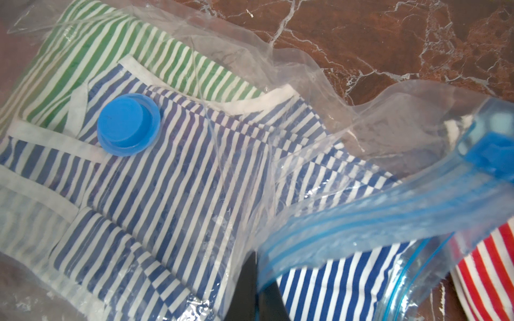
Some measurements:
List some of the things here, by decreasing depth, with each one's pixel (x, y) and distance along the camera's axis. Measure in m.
1. green striped shirt: [90, 36], 0.174 m
2. blue striped shirt: [185, 199], 0.144 m

